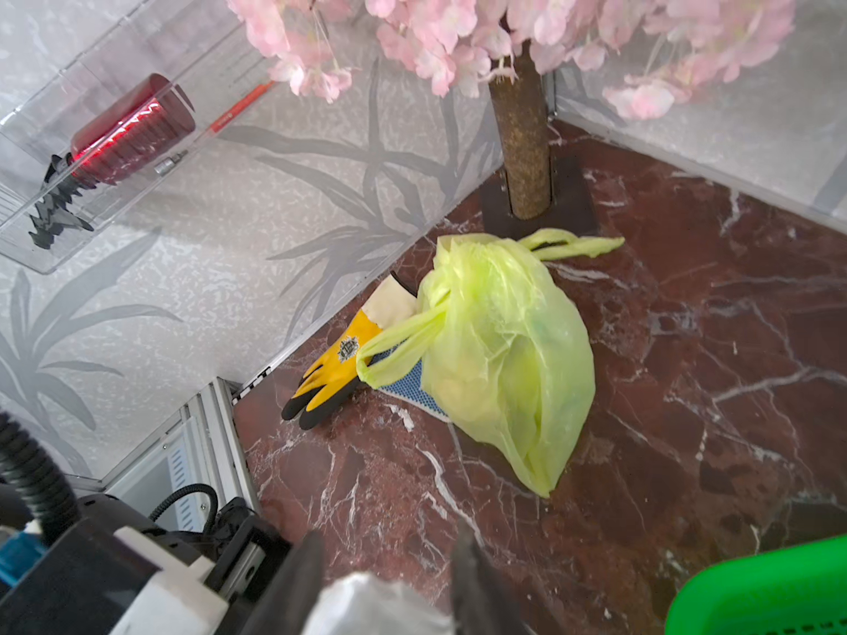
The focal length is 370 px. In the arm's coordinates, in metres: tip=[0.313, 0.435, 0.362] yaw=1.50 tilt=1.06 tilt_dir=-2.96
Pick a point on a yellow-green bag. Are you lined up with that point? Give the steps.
Yellow-green bag: at (497, 335)
Spot straight below the gripper: (531, 571)
Offset right in the image ≈ 0.016 m (measured parallel to the ground, though from here the point appears left of the landing spot)
Offset up in the image ≈ 0.169 m
Image right, in the arm's axes = (cos(yaw), sin(yaw)) = (cos(1.50), sin(1.50)) = (0.071, 0.997)
Image up, in the arm's axes = (-sin(yaw), cos(yaw)) = (-0.997, 0.071)
Move = offset right × image right + offset up × image up = 0.016 × (0.071, 0.997) + 0.169 × (-0.997, 0.071) = (-0.167, 0.028) m
Goal = tip + move = (0.313, 0.435) + (-0.167, 0.028) = (0.146, 0.463) m
Distance to move = √((-0.167)² + 0.028²) = 0.169 m
Lined up (within 0.02 m)? 0.169 ≥ 0.02, so no
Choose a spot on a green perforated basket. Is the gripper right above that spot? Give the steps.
Green perforated basket: at (822, 603)
Spot straight below the gripper: (531, 571)
Offset right in the image ≈ 0.201 m
Offset up in the image ≈ -0.018 m
Image right, in the arm's axes = (cos(yaw), sin(yaw)) = (cos(1.50), sin(1.50)) = (0.071, 0.997)
Image up, in the arm's axes = (-sin(yaw), cos(yaw)) = (-0.997, 0.071)
Move = offset right × image right + offset up × image up = 0.201 × (0.071, 0.997) + (-0.018) × (-0.997, 0.071) = (0.032, 0.199) m
Goal = tip + move = (0.313, 0.435) + (0.032, 0.199) = (0.345, 0.634) m
Distance to move = √(0.032² + 0.199²) = 0.202 m
Lined up (within 0.02 m)? 0.202 ≥ 0.02, so no
